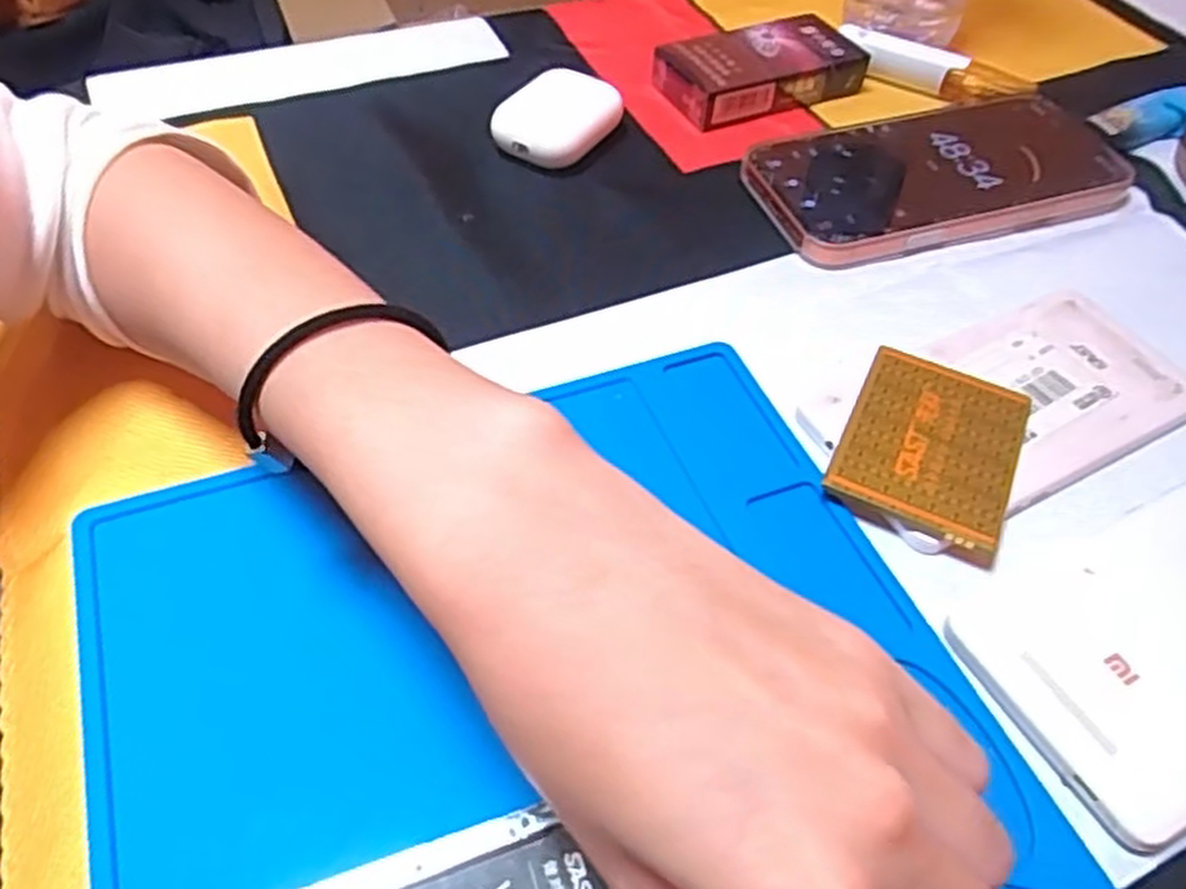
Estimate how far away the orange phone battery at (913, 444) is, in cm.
30.1
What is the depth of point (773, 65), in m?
0.444
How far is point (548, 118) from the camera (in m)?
0.402
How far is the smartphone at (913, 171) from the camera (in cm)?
40.5
